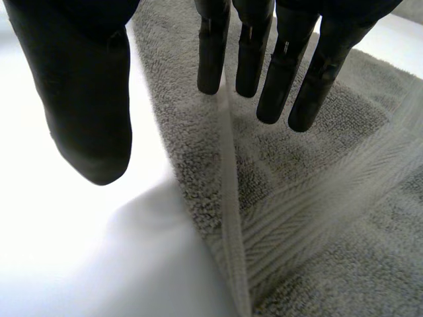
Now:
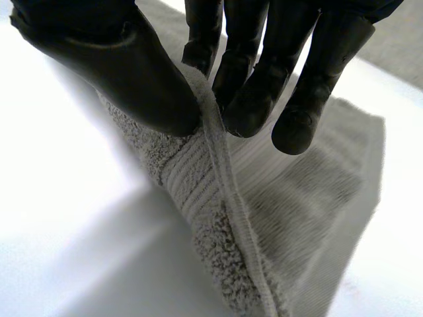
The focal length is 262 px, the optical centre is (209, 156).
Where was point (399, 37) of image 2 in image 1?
out of view
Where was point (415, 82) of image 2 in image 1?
out of view
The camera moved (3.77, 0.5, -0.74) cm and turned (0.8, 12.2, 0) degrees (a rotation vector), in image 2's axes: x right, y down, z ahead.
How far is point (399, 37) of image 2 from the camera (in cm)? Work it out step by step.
Same point in image 1: out of view, so can't triangulate
Depth ≈ 59.0 cm
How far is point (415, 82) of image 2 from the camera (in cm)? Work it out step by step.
Same point in image 1: out of view, so can't triangulate
Depth ≈ 60.6 cm
